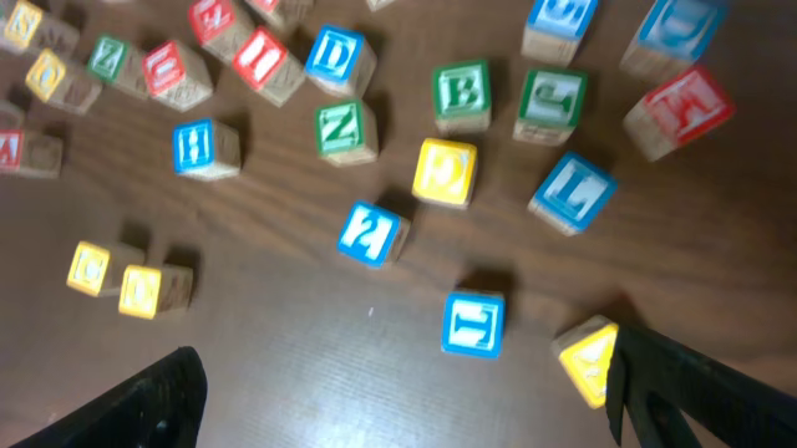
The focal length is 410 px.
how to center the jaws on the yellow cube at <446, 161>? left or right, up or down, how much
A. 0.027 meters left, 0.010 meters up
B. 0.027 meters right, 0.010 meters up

B

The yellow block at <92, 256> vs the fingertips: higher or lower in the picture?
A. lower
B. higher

B

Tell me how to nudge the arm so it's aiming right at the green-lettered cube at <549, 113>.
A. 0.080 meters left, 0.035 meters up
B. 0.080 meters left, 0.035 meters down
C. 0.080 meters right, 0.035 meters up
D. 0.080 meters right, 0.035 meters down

C

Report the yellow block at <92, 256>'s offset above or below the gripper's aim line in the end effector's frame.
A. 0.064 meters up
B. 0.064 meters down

B

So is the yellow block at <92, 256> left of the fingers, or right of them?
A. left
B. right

A

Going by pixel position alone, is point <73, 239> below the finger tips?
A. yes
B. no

B

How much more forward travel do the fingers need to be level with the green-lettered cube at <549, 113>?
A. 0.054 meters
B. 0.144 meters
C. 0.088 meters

B

